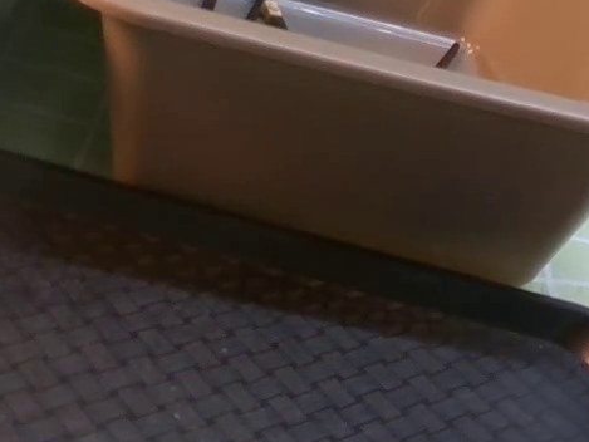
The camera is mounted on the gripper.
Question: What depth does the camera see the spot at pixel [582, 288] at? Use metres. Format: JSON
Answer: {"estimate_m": 0.43}

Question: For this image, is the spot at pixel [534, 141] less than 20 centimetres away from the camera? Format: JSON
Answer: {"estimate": false}

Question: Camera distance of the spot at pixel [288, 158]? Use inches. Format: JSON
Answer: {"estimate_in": 15}

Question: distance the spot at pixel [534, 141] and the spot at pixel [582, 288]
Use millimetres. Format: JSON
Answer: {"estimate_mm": 95}

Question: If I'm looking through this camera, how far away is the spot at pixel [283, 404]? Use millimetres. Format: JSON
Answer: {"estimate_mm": 333}

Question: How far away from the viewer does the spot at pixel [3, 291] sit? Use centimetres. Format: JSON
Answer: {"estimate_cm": 35}

